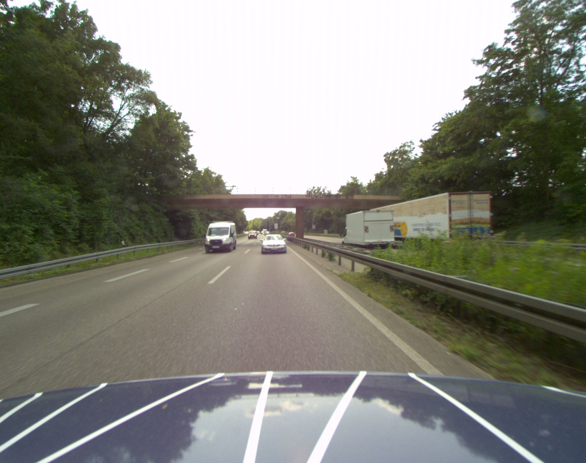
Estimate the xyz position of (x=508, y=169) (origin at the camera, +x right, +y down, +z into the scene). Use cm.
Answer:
(1830, -530, 2559)

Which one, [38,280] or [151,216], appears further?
[151,216]

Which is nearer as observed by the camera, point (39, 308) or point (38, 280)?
point (39, 308)

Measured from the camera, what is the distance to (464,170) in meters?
25.2

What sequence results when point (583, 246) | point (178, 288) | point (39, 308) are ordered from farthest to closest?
point (583, 246), point (178, 288), point (39, 308)

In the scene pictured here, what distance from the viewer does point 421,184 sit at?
32.7 m

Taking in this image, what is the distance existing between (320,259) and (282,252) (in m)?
5.74

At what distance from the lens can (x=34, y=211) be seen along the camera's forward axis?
41.7 feet

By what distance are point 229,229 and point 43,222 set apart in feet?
39.7

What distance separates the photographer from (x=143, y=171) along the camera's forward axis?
30.1 metres

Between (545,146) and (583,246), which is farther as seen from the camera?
(545,146)

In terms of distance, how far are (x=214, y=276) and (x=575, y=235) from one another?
78.8 feet

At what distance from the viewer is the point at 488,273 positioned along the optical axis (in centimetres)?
493

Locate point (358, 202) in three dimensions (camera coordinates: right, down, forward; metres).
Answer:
(8.48, -3.91, 37.92)

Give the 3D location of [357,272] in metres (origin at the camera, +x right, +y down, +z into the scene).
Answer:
(2.52, 1.64, 11.38)

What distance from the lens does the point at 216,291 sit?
25.4 feet

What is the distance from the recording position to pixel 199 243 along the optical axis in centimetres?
3337

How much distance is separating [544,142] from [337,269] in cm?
2534

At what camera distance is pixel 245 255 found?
18717 millimetres

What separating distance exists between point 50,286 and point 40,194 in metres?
8.06

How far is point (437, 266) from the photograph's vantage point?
5.49m

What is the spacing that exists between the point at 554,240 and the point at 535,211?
343 centimetres

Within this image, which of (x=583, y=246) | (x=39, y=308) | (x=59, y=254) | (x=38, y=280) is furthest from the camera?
(x=583, y=246)
